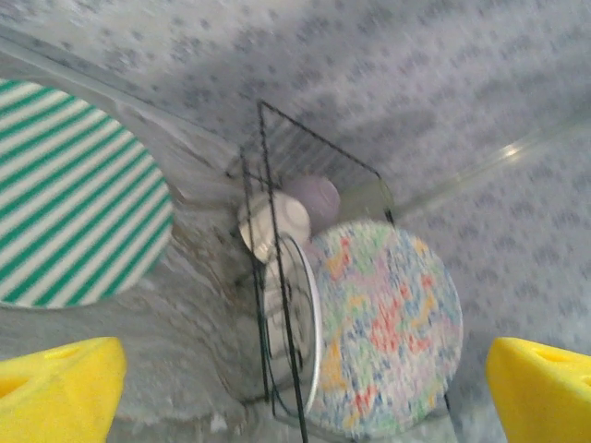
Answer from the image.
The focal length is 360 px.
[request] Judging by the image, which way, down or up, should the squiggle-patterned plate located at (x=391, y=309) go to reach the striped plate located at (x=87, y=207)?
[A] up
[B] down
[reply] [A]
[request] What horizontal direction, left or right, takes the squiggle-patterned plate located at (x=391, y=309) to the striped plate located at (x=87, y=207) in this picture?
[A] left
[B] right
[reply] [A]
